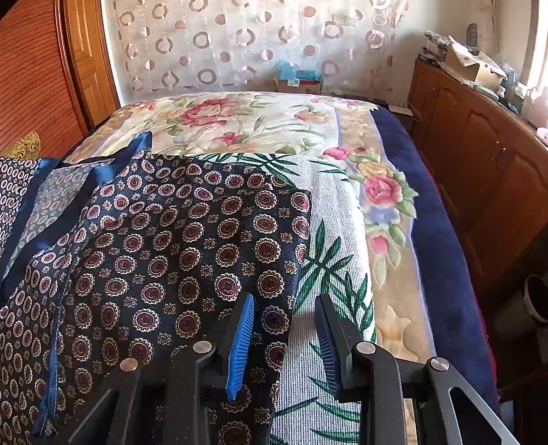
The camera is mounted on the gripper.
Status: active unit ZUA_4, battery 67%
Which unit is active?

The active unit is ZUA_4.

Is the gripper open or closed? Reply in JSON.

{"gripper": "open"}

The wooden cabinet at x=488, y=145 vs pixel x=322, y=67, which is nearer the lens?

the wooden cabinet at x=488, y=145

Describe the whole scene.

A bed with a floral cover fills most of the view, and a dark cloth with round red and white motifs is spread over its left side. Brown wooden cabinets with items on top stand along the right, and a pale curtain with a circle pattern hangs at the back. A black gripper, with one blue finger and one dark finger, reaches in from the bottom.

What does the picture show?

A dark patterned cloth lies on a bed with a floral cover, with a gripper's fingers reaching in from the bottom.

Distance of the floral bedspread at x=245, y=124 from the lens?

848 millimeters

